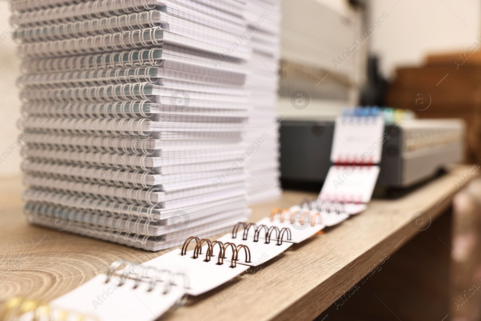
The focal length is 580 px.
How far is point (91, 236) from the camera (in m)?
0.37
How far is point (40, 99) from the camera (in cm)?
38.6
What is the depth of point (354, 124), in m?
0.52
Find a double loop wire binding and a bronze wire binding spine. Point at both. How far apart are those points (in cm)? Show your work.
Double loop wire binding: pixel (93, 43), depth ≈ 35.0 cm
Bronze wire binding spine: pixel (221, 251), depth ≈ 31.3 cm
Gap in the image plane ≈ 14.3 cm
Depth gap = 35.0 - 31.3 = 3.7 cm
Straight-line distance = sqrt(gap in the image plane^2 + depth gap^2) = sqrt(14.3^2 + 3.7^2) = 14.8 cm
